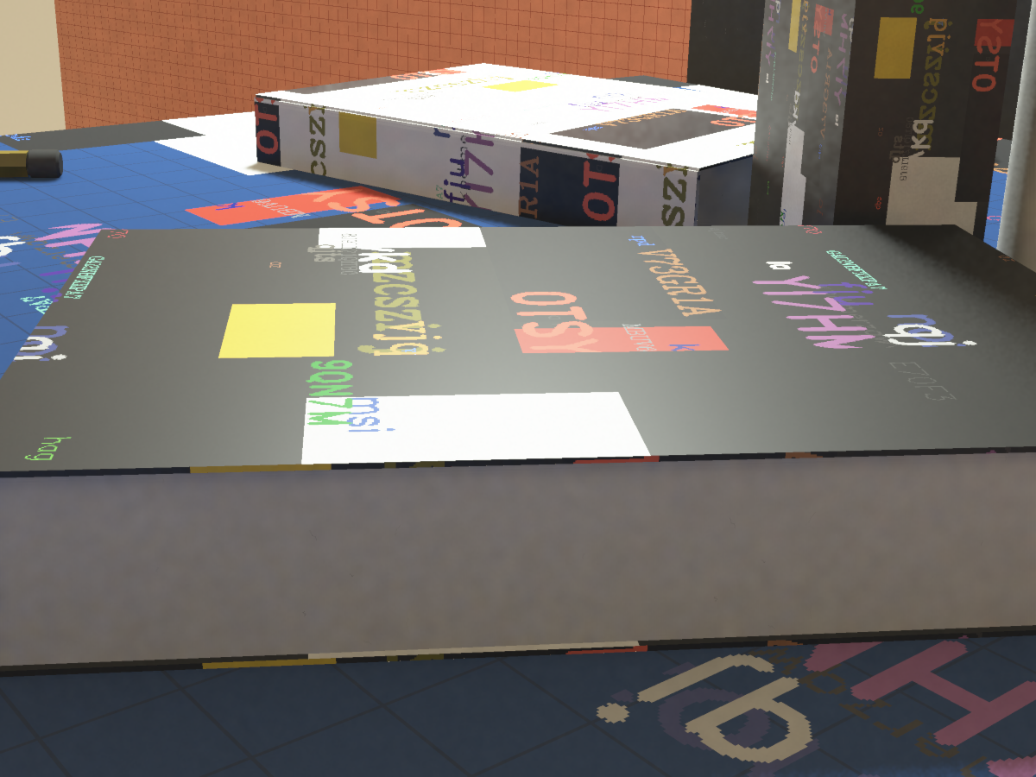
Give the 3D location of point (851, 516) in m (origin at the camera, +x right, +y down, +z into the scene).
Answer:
(0.051, 0.020, 0.215)

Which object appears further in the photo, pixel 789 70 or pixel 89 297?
pixel 789 70

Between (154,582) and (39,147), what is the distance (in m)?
0.426

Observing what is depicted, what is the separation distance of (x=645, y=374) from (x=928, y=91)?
159 mm

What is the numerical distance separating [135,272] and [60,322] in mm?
35

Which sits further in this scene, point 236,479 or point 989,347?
point 989,347

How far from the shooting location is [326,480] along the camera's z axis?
20.4 cm

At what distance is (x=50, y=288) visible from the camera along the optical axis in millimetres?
394

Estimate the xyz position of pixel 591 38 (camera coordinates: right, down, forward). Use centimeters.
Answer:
(19.8, -93.8, 378.2)

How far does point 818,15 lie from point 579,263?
0.401 feet

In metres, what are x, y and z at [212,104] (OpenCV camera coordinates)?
(-1.042, -0.968, 4.819)

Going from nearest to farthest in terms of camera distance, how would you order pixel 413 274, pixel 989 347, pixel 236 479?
pixel 236 479 → pixel 989 347 → pixel 413 274

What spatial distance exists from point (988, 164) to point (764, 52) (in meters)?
0.098

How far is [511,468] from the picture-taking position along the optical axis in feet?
0.677

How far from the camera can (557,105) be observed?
1.796ft

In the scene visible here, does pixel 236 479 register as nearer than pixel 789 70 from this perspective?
Yes

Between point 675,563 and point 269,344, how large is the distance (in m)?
0.084

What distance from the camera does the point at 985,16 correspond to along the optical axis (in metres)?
0.350

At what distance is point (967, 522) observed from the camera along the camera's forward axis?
218 mm

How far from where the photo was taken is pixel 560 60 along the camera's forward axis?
3865 millimetres

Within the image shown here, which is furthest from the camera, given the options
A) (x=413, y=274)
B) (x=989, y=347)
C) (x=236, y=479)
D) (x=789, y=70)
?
(x=789, y=70)

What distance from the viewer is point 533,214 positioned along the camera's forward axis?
48.4 centimetres

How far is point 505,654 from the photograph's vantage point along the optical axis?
0.215 meters
